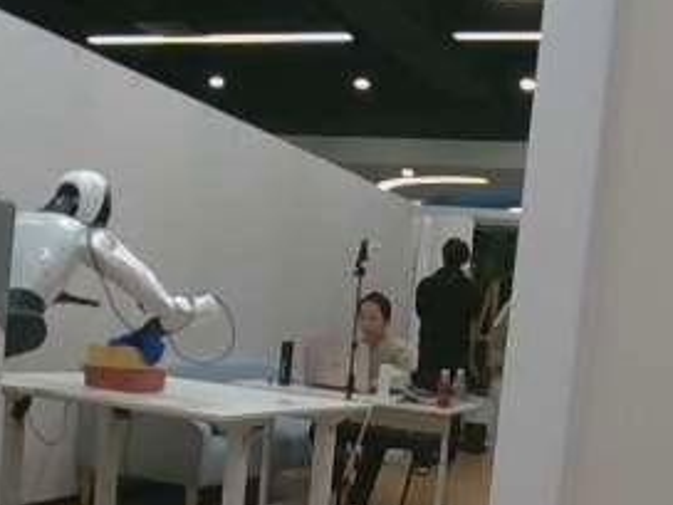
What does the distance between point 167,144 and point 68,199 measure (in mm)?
2305

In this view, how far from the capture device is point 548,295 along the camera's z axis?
718 millimetres

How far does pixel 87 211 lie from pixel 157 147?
2260 mm

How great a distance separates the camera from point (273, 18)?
7.130m

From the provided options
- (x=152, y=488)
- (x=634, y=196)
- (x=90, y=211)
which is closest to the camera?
(x=634, y=196)

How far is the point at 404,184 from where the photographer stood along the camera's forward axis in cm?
679.5

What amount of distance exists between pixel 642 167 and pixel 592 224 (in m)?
0.054

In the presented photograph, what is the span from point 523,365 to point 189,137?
4866 mm

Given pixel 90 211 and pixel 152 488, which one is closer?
pixel 90 211

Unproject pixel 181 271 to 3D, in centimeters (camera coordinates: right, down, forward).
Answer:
(-83.2, 11.3, 535.2)

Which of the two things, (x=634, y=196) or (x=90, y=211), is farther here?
(x=90, y=211)

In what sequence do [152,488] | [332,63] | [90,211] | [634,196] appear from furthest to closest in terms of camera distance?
[332,63] → [152,488] → [90,211] → [634,196]

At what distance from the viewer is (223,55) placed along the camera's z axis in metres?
7.201

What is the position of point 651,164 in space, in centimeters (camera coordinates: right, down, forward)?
(22.9, -6.3, 71.0)

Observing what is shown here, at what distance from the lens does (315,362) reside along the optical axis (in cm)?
466.5

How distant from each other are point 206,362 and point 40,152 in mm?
1189

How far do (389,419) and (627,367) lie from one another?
3743mm

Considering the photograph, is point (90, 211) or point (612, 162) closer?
point (612, 162)

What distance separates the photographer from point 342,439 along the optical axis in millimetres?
4861

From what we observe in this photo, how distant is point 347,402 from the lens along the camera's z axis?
3.958 meters

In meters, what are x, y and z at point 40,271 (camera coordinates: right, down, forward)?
(-0.837, 0.060, 2.821)

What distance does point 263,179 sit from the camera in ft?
19.942

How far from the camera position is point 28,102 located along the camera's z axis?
4.464 m
